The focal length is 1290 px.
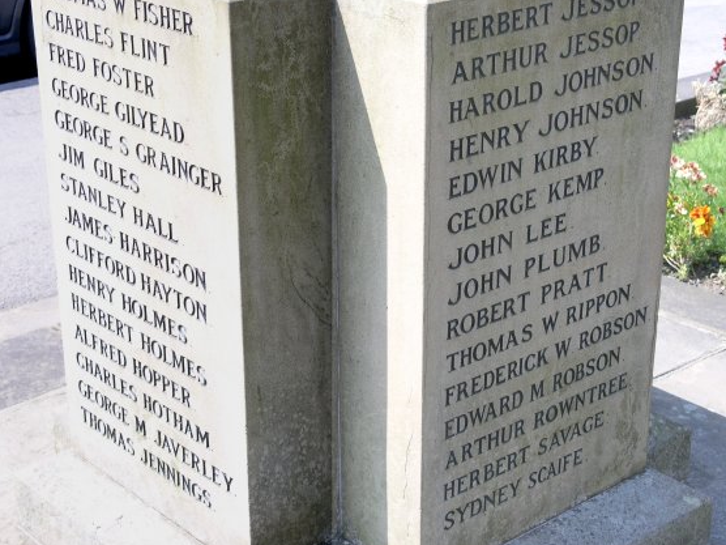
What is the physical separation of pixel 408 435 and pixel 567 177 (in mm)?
729

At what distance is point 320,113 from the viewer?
2951 mm

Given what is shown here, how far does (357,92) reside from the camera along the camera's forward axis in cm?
289

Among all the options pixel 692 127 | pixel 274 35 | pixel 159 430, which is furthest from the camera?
pixel 692 127

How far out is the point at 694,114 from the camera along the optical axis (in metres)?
8.44

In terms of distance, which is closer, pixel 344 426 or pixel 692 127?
pixel 344 426

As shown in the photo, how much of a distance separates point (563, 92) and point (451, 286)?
53cm

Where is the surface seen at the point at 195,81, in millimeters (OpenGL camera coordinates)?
(-373, 424, -2868)

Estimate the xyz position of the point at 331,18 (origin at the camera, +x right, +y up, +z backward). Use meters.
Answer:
(-0.07, 0.57, -2.89)

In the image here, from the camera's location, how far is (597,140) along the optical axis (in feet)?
10.3

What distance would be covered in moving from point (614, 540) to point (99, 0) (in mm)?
1864

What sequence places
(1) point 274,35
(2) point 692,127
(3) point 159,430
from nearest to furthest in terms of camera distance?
(1) point 274,35
(3) point 159,430
(2) point 692,127

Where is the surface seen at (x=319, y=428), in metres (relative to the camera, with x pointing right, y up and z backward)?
(-0.11, -0.39, -3.23)

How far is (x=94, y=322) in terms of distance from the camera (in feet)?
11.5

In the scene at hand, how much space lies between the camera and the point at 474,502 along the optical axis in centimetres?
322

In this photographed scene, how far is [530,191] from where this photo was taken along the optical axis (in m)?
3.05

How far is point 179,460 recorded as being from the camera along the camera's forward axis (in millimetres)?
3348

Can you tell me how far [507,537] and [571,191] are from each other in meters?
0.91

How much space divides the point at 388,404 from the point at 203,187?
676 mm

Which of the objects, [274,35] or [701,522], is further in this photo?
[701,522]

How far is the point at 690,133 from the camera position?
7.92 meters

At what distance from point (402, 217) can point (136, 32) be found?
2.52ft

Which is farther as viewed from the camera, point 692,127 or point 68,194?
point 692,127
